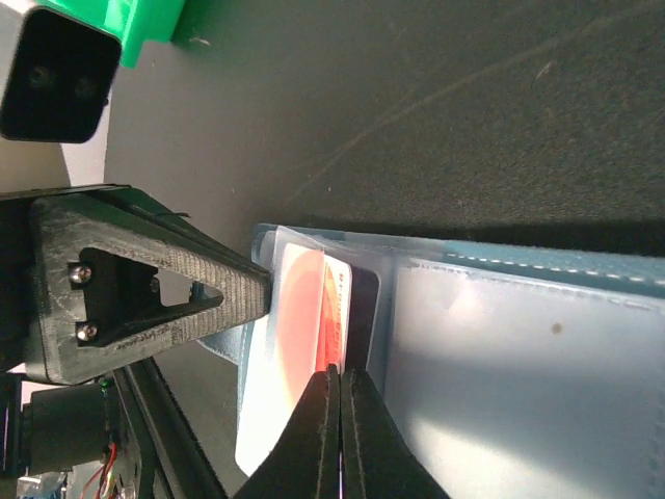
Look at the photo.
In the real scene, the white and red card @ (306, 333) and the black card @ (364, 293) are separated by 2.7 centimetres, point to point.
